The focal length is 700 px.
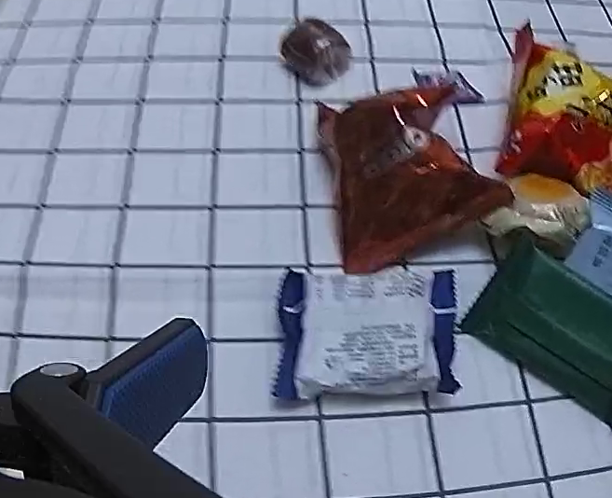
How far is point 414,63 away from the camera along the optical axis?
43.3cm

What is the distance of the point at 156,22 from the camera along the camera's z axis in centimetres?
44.5

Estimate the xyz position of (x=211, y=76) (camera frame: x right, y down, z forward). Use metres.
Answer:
(-0.060, -0.104, 0.417)

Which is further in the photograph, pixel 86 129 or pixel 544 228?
pixel 86 129

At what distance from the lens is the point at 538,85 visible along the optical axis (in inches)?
13.71

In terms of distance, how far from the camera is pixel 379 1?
0.467 metres

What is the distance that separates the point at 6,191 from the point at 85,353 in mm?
111

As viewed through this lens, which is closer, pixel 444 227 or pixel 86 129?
pixel 444 227

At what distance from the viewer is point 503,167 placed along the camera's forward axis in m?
0.342

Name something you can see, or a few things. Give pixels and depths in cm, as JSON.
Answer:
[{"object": "dark green packet", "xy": [559, 325], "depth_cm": 30.4}, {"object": "small dark round snack", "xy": [315, 48], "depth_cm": 40.0}, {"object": "brown-red foil bag", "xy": [394, 181], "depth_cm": 33.1}]

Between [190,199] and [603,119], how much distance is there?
0.729ft

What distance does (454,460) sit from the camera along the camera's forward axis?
29.0cm

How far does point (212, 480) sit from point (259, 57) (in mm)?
263

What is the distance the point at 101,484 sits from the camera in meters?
0.076

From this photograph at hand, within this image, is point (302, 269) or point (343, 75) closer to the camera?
point (302, 269)

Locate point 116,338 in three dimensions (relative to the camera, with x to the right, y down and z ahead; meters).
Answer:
(-0.089, 0.043, 0.317)

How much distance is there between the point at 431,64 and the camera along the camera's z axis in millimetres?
432

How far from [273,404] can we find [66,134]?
0.198 meters
